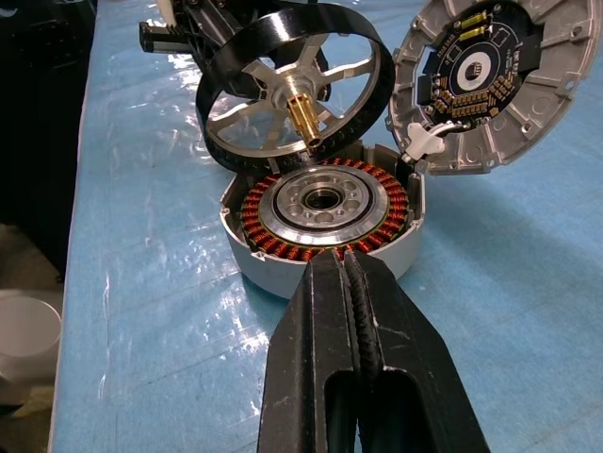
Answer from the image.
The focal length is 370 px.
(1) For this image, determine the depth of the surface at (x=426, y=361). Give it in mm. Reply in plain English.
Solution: Looking through the camera, the surface at (x=426, y=361) is about 62 mm away.
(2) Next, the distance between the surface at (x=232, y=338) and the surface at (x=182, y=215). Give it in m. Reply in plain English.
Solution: Straight-line distance, the surface at (x=232, y=338) to the surface at (x=182, y=215): 0.094 m.
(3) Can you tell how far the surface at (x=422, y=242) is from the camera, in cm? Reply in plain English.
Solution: The camera is separated from the surface at (x=422, y=242) by 19.7 cm.
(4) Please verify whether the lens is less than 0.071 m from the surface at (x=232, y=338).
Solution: No
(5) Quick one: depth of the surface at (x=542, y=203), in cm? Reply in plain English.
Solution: The surface at (x=542, y=203) sits 21.1 cm from the camera.
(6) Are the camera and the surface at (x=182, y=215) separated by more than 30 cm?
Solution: No
